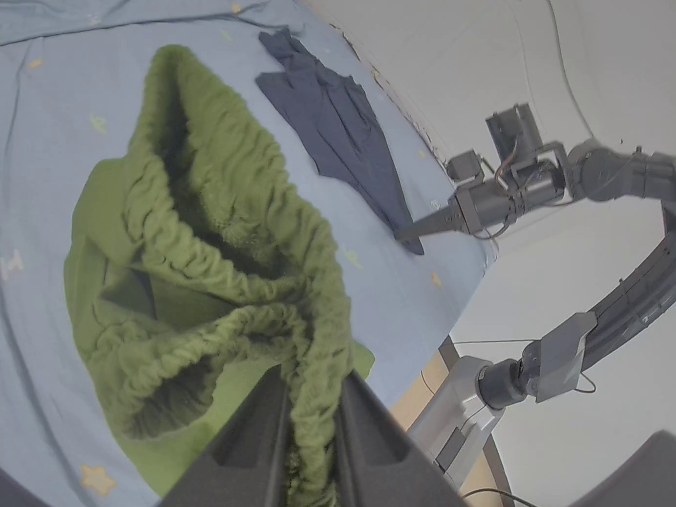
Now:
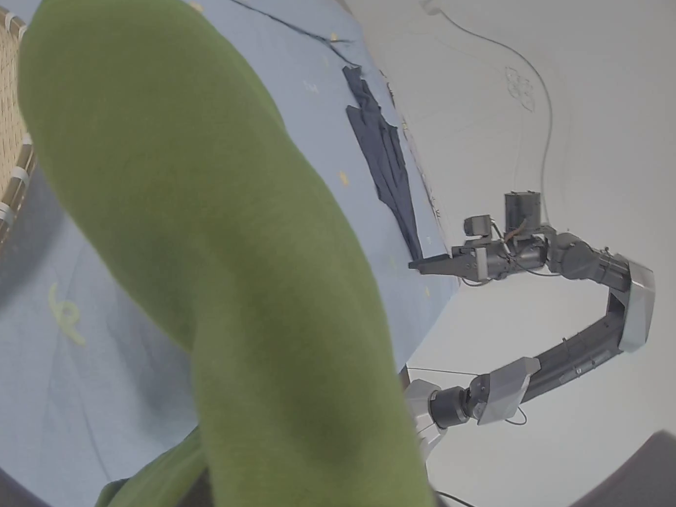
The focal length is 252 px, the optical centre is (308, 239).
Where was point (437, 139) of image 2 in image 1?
[418, 74]
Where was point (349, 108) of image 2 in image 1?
[262, 76]
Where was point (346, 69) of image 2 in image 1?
[263, 35]
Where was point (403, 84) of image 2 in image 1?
[360, 28]
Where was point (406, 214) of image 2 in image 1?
[374, 181]
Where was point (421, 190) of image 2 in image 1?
[414, 142]
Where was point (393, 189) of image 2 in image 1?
[349, 154]
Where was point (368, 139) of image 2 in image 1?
[297, 102]
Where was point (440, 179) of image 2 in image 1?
[438, 122]
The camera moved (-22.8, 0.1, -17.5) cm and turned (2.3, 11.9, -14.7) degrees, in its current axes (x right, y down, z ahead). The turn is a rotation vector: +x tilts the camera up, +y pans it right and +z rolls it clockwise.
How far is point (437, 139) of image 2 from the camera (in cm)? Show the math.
Match in image 1: (418, 74)
Lens distortion: too large to triangulate
Estimated depth: about 102.0 cm
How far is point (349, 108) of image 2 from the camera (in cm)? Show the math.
Match in image 1: (262, 76)
Lens distortion: too large to triangulate
Estimated depth: about 66.5 cm
